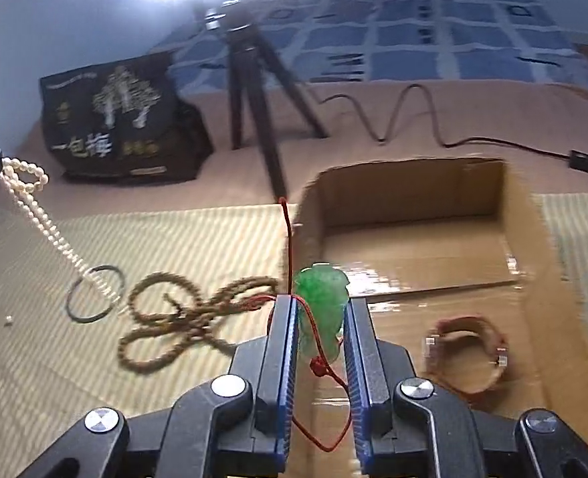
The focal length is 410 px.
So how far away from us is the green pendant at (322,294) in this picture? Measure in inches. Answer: 5.3 inches
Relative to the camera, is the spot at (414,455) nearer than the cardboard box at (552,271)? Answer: Yes
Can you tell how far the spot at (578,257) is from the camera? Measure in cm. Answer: 28.4 centimetres
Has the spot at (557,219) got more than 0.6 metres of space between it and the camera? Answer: No
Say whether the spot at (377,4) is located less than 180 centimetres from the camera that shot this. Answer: Yes
